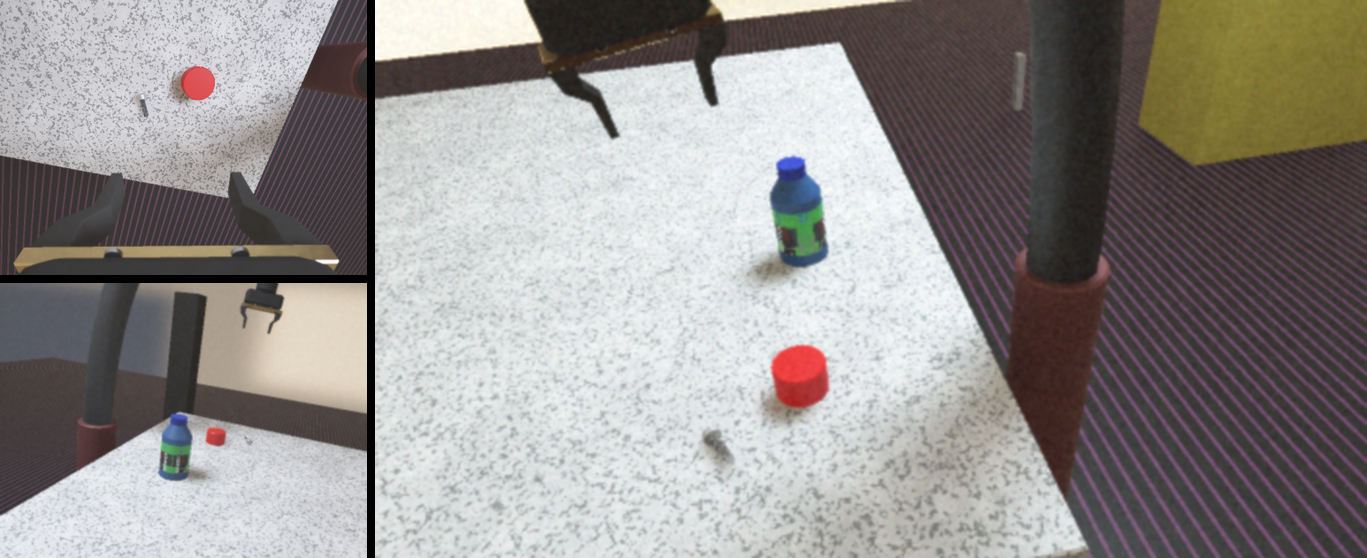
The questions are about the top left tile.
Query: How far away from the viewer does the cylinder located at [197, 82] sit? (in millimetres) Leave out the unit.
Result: 330
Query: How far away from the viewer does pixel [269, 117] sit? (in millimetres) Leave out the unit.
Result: 394
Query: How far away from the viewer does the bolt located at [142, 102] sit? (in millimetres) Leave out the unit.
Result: 348
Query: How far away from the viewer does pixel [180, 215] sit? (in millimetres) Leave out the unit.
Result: 1315
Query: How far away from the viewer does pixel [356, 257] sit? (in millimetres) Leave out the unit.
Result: 1613
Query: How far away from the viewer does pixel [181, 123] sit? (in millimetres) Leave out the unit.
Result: 377
